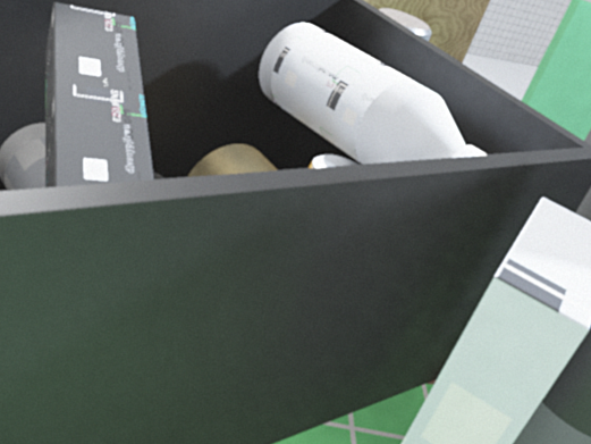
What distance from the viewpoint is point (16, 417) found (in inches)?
9.85

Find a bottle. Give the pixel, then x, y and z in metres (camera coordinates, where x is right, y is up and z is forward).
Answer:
[356,100], at (0.039, 0.076, 0.437)

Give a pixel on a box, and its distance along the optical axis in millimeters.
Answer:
(511, 348), 264 millimeters

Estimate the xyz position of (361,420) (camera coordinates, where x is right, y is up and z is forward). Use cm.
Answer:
(3.9, -11.7, 41.3)

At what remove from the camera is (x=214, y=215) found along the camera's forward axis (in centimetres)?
24.6

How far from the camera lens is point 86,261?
0.739 ft

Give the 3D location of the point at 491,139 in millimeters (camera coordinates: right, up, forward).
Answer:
(131, 55, 463)

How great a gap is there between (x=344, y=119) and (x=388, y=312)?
5.39 inches

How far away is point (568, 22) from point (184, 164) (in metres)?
1.631

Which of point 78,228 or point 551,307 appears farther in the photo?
point 551,307

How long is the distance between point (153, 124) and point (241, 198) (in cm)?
29.4

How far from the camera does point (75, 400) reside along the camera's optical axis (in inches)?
10.36

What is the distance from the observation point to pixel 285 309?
0.308 metres

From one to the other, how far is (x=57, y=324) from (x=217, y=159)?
24.4cm

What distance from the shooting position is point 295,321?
31.9cm

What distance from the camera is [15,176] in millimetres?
401

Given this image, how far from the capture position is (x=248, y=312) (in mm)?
294
